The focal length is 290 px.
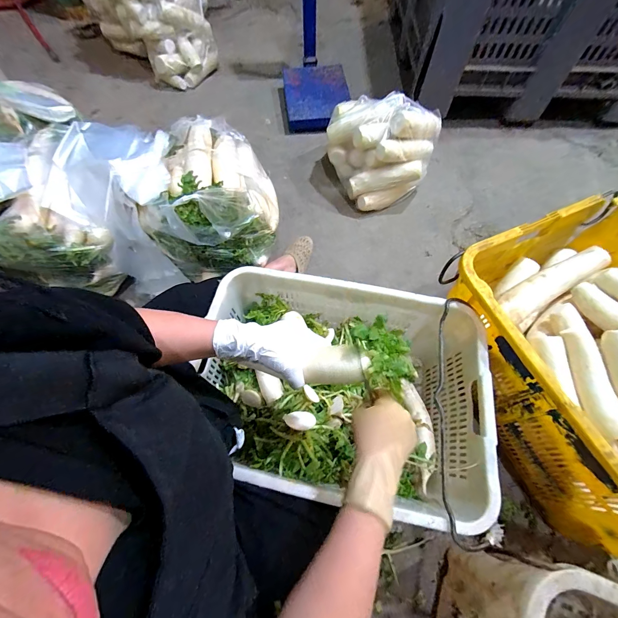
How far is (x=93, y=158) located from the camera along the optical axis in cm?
72.4

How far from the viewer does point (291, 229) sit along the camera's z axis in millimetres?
1074

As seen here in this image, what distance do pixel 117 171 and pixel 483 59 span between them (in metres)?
1.39

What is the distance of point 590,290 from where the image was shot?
64.1 cm

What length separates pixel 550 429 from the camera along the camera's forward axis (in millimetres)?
556

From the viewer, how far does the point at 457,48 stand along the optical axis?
43.95 inches

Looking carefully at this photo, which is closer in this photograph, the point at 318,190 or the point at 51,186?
the point at 51,186

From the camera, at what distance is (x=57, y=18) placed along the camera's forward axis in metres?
1.64

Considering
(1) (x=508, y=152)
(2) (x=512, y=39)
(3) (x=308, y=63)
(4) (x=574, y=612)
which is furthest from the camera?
(3) (x=308, y=63)

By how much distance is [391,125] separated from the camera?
0.93m

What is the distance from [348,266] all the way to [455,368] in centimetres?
50.0

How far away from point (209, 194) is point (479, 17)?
3.984 feet

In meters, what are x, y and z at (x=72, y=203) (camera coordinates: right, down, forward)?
(-0.585, -0.260, 0.728)

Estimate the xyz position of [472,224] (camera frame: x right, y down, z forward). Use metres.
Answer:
(0.618, -0.320, 1.112)

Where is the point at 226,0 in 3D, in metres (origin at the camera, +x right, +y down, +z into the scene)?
(-0.564, -2.102, 2.003)

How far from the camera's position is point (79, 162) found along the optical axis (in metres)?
0.72

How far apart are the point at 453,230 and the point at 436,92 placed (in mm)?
618

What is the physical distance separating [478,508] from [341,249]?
2.636 feet

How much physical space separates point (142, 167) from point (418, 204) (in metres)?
0.93

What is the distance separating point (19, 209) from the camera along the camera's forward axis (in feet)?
2.21

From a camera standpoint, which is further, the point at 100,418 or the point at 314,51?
the point at 314,51

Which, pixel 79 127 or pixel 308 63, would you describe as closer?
pixel 79 127

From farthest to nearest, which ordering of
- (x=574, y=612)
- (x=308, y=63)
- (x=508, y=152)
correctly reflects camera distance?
(x=308, y=63), (x=508, y=152), (x=574, y=612)
